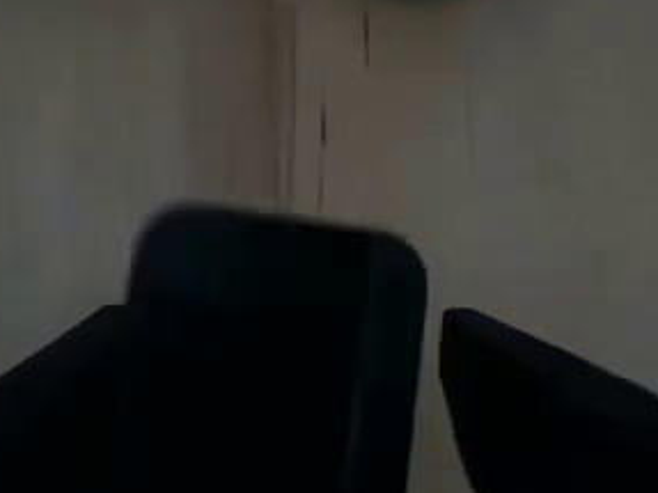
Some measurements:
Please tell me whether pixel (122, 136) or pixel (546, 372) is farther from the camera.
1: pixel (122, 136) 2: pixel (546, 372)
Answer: 1: pixel (122, 136)
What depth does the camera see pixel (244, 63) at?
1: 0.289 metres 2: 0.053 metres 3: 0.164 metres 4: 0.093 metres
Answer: 3: 0.164 metres
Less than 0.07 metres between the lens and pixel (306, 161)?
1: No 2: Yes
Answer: 1: No
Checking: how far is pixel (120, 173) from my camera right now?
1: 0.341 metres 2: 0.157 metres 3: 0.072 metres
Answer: 2: 0.157 metres
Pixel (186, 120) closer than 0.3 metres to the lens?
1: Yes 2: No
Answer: 1: Yes
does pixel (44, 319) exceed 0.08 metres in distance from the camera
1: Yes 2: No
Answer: 1: Yes
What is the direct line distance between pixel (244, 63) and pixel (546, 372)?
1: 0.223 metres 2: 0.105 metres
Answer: 2: 0.105 metres
